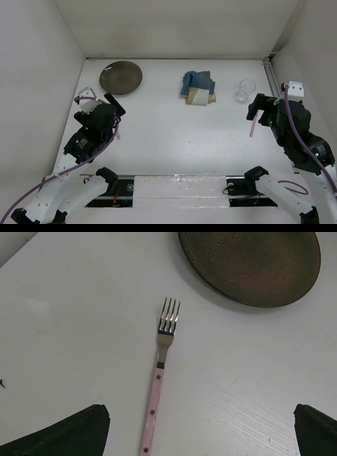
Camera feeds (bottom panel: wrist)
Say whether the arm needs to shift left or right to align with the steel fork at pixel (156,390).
left
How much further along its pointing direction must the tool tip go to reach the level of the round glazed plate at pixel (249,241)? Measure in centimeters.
approximately 40.4 cm
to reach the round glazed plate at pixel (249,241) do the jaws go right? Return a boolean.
true
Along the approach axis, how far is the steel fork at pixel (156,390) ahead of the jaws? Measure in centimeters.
approximately 15.4 cm
